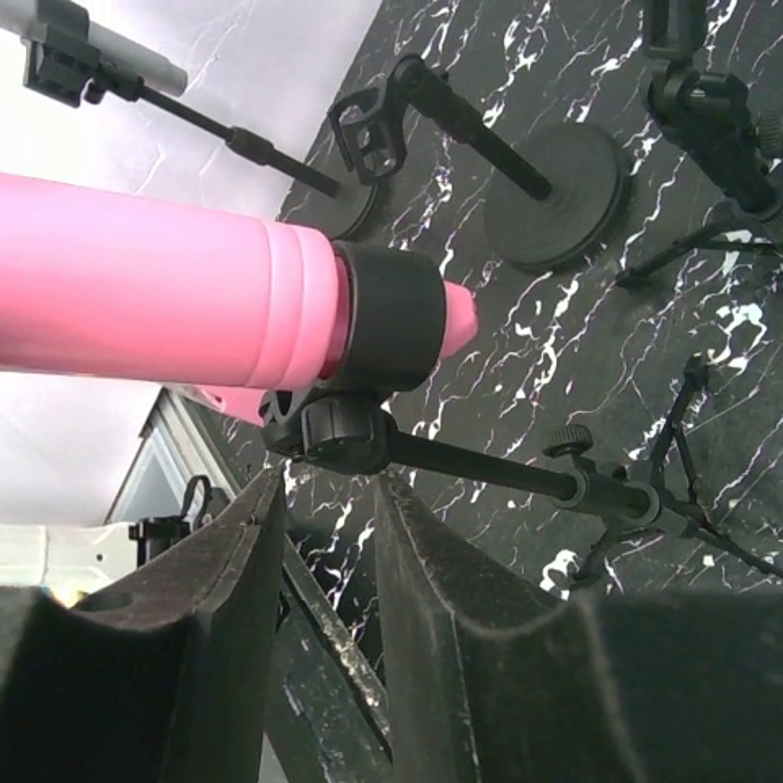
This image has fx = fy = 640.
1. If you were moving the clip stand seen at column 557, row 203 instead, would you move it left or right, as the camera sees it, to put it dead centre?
left
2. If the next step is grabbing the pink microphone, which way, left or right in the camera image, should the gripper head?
left
